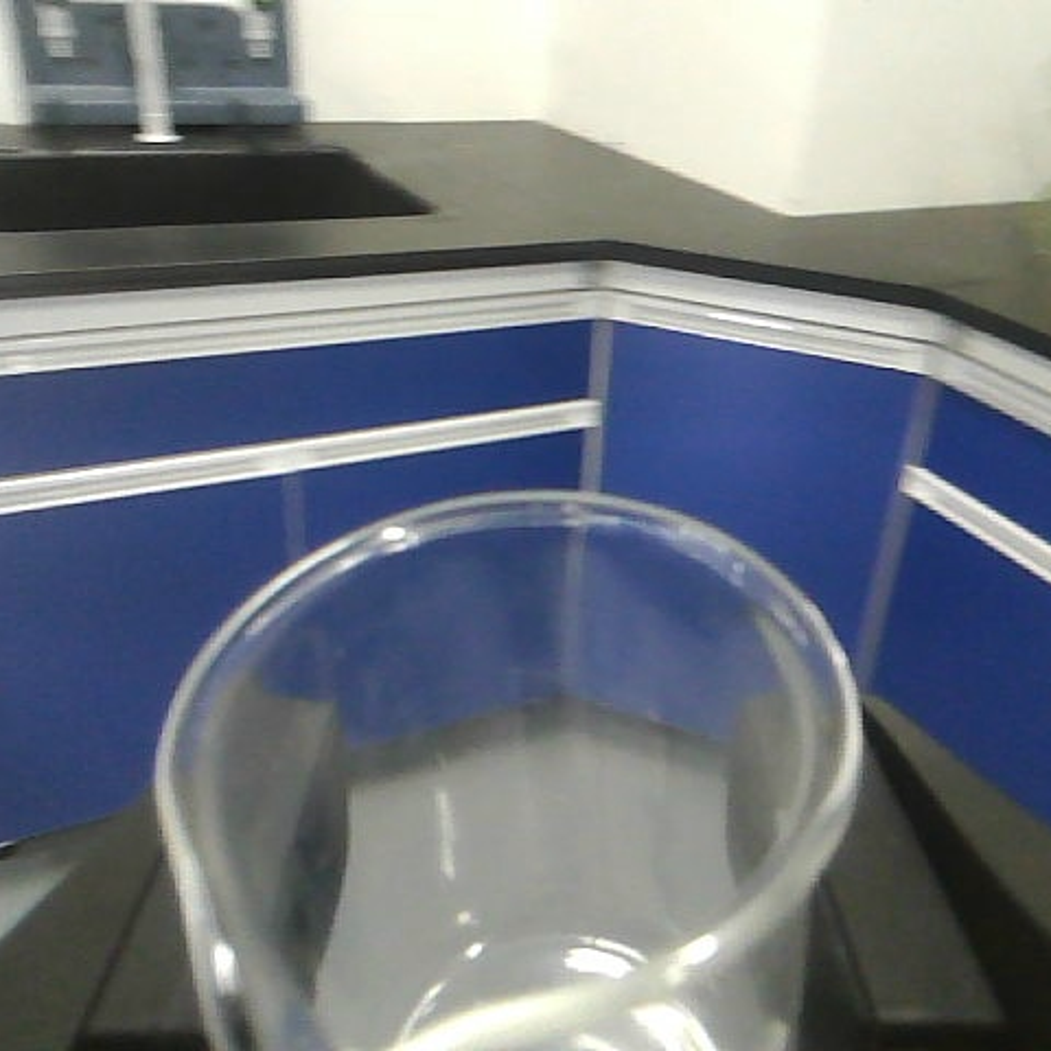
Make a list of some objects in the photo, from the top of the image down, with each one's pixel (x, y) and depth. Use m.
1. silver faucet: [147, 55], 1.496 m
2. blue kitchen cabinet: [795, 456], 1.292 m
3. blue kitchen cabinet: [338, 500], 1.248 m

